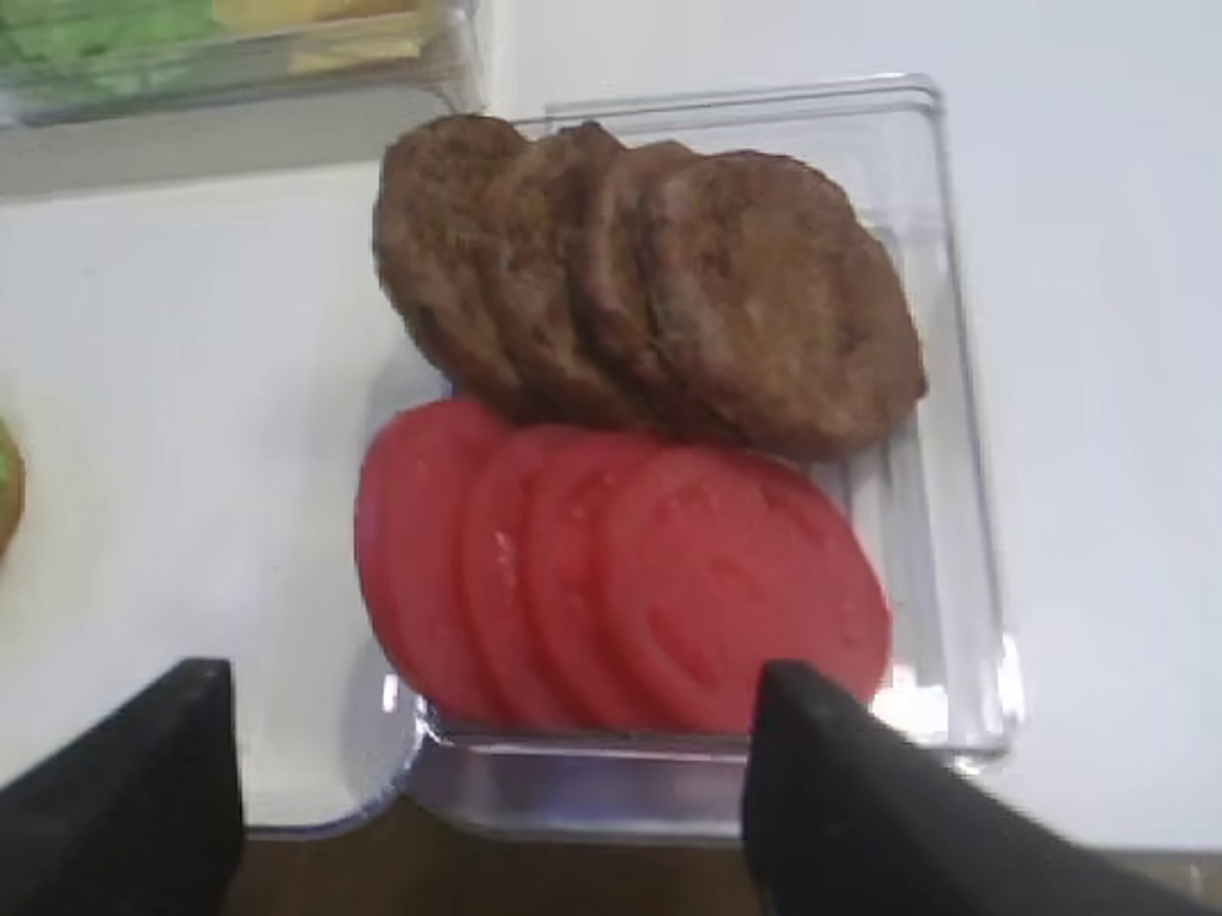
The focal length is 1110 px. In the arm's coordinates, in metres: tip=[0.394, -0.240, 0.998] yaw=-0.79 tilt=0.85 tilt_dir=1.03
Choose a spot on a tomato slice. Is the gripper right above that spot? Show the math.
Tomato slice: at (732, 569)
Going straight down, the gripper lands at: (684, 908)
Error right in the picture ≈ 0.020 m
Error up in the picture ≈ 0.076 m
Picture right, in the arm's axes = (cos(yaw), sin(yaw)) = (cos(-0.79), sin(-0.79)) = (0.704, -0.710)
Picture up, in the arm's axes = (-sin(yaw), cos(yaw)) = (0.710, 0.704)
Move = error right × picture right + error up × picture up = 0.020 × (0.704, -0.710) + 0.076 × (0.710, 0.704) = (0.068, 0.039) m
Goal = tip + move = (0.394, -0.240) + (0.068, 0.039) = (0.462, -0.201) m
Length of the move = √(0.068² + 0.039²) = 0.078 m
Lined up (within 0.02 m)? 0.078 ≥ 0.02, so no
